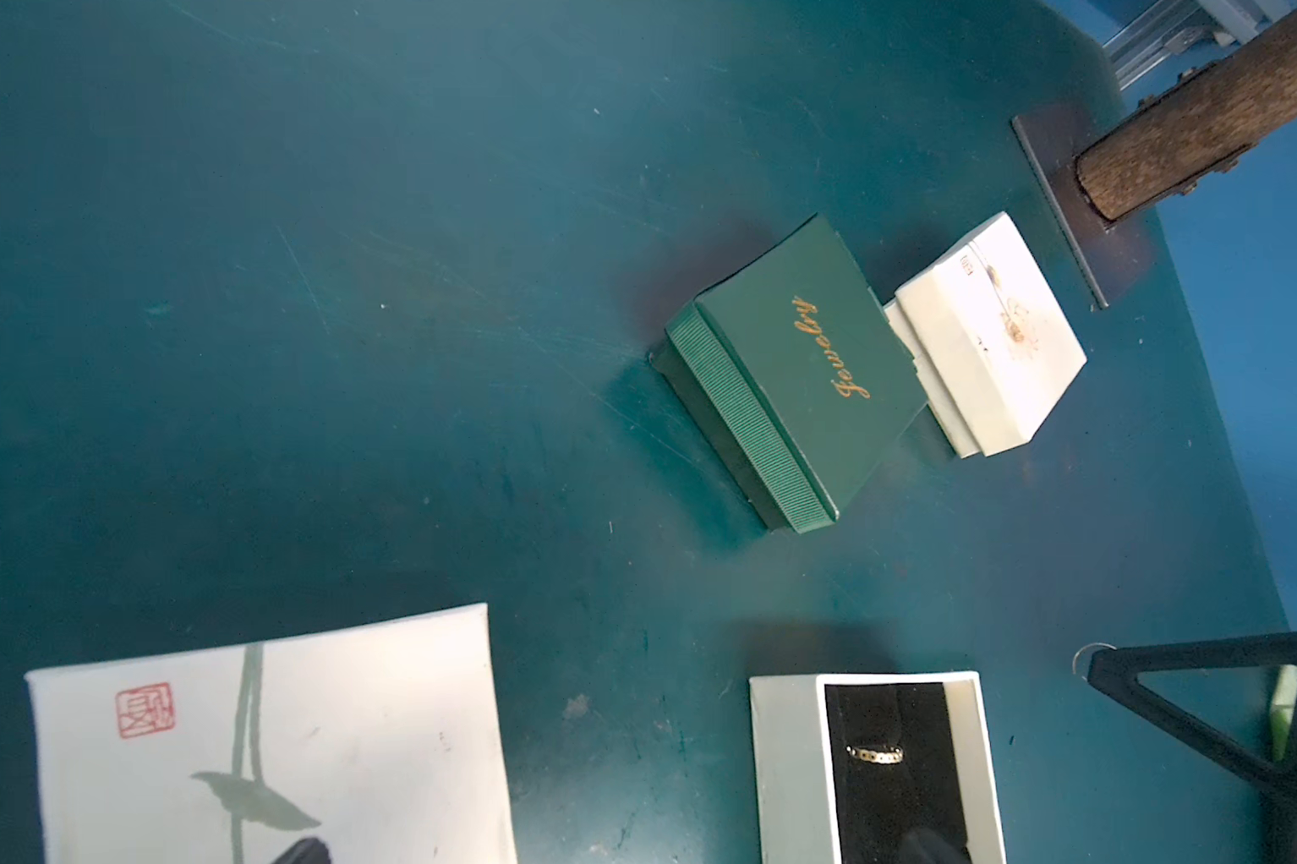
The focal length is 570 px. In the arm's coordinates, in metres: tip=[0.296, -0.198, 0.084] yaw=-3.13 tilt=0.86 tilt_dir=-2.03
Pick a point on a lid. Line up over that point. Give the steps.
Lid: at (340, 738)
Where the gripper would land: (520, 785)
Offset right in the picture ≈ -0.042 m
Offset up in the picture ≈ 0.011 m
Picture right, in the arm's axes = (cos(yaw), sin(yaw)) = (cos(-3.13), sin(-3.13)) = (-1.000, -0.012)
Picture up, in the arm's axes = (-sin(yaw), cos(yaw)) = (0.012, -1.000)
Move = offset right * picture right + offset up * picture up = -0.042 * (-1.000, -0.012) + 0.011 * (0.012, -1.000) = (0.042, -0.010) m
Target = tip + move = (0.296, -0.198) + (0.042, -0.010) = (0.338, -0.208) m
Distance to move = sqrt(0.042^2 + (-0.010)^2) = 0.043 m
Lined up to begin with (within 0.02 m)? 0.043 >= 0.02, so no
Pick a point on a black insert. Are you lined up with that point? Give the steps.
Black insert: at (893, 819)
Where the gripper would land: (520, 785)
Offset right in the picture ≈ 0.137 m
Offset up in the picture ≈ -0.022 m
Picture right, in the arm's axes = (cos(yaw), sin(yaw)) = (cos(-3.13), sin(-3.13)) = (-1.000, -0.012)
Picture up, in the arm's axes = (-sin(yaw), cos(yaw)) = (0.012, -1.000)
Move = offset right * picture right + offset up * picture up = 0.137 * (-1.000, -0.012) + (-0.022) * (0.012, -1.000) = (-0.137, 0.020) m
Target = tip + move = (0.296, -0.198) + (-0.137, 0.020) = (0.159, -0.178) m
Distance to move = sqrt((-0.137)^2 + 0.020^2) = 0.138 m
Lined up (within 0.02 m)? 0.138 >= 0.02, so no
